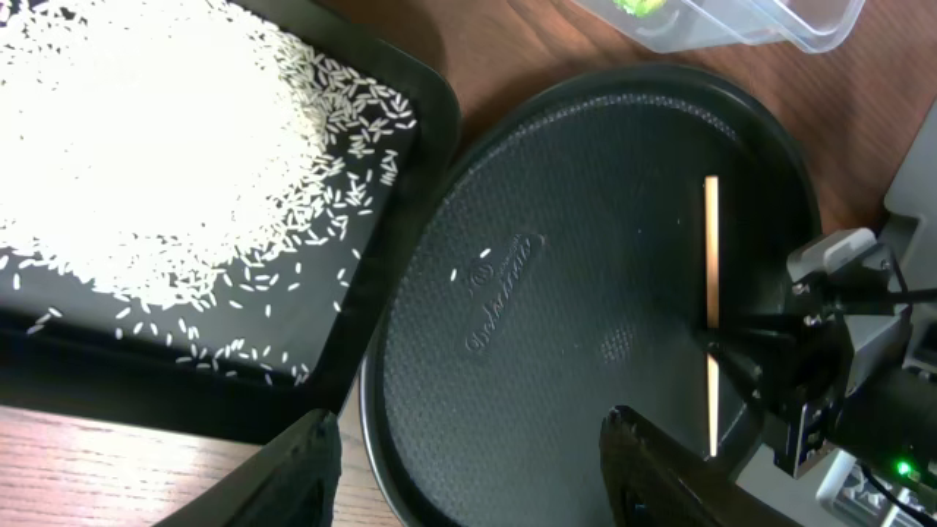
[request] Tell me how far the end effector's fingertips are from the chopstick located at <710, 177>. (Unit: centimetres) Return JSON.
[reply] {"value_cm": 29.8}
